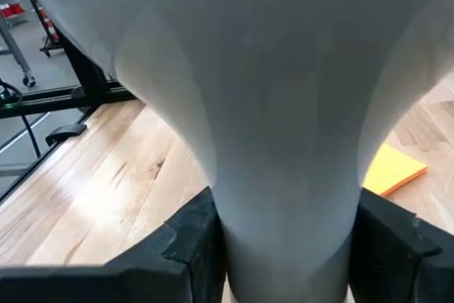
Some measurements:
Prompt: need the TCP aimed at the small white funnel-shaped lightbulb located at (x=281, y=52), camera frame up or down?
Response: Up

Prompt: How far off is the small white funnel-shaped lightbulb located at (x=281, y=52) from whoever took this picture, in centimetres? Round it.
Response: 5 cm

